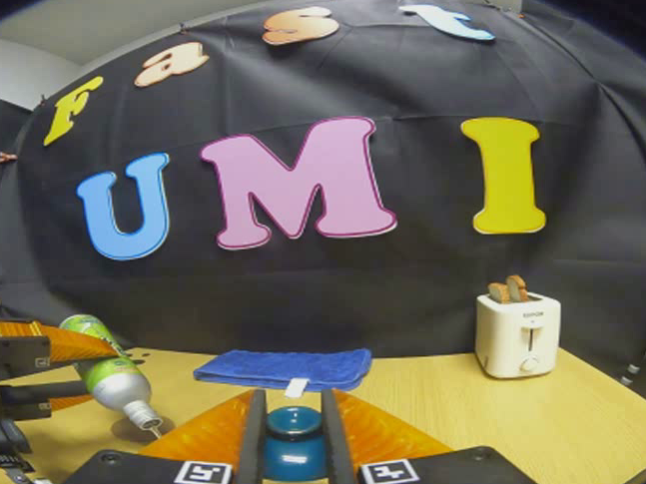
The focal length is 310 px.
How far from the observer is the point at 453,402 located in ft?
1.10

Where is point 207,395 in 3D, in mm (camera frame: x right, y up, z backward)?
(-202, -303, -440)

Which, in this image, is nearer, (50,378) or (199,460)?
(199,460)

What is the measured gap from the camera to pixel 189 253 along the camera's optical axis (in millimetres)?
606

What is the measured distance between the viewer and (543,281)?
1.467ft

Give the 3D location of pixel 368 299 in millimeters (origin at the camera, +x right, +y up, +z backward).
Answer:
(86, -119, -549)

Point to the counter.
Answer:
[549,416]

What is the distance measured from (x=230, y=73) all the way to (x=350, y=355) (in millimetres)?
722

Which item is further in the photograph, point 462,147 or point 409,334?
point 409,334

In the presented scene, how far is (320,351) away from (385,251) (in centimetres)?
27.3

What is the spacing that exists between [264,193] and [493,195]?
415 millimetres

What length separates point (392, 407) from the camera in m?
0.36

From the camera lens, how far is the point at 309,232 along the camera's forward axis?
0.55 metres

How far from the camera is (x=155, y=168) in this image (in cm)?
58.3

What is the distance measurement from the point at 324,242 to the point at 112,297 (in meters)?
0.62

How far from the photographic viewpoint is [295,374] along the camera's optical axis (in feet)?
1.66

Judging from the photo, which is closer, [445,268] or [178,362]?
[445,268]

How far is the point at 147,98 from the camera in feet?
1.84
